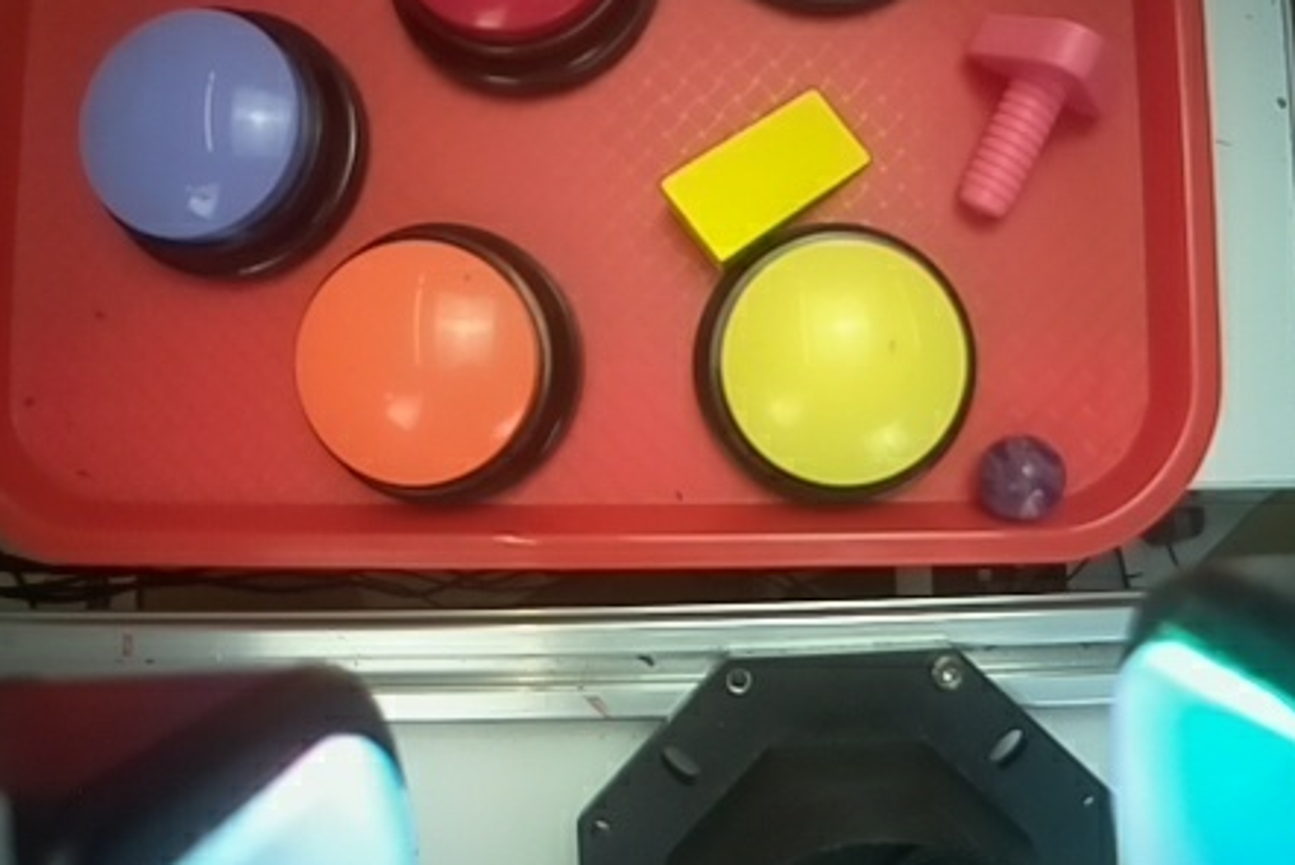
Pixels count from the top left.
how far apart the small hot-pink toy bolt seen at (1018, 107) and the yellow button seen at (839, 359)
9.7cm
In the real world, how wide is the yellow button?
7.7cm
